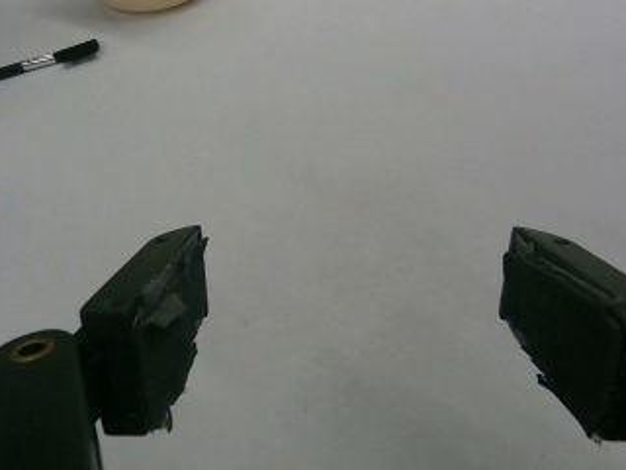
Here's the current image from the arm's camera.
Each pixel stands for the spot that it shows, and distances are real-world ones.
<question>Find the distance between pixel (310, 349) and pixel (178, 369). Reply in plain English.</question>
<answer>Straight-line distance, pixel (310, 349) to pixel (178, 369): 85 mm.</answer>
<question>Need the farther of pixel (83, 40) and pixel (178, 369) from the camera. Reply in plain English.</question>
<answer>As for pixel (83, 40) and pixel (178, 369), the farther away is pixel (83, 40).</answer>
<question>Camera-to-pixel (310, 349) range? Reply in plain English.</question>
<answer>The camera's distance to pixel (310, 349) comes out to 161 mm.</answer>
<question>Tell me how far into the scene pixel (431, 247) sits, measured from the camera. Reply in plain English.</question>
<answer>Pixel (431, 247) sits 183 mm from the camera.</answer>
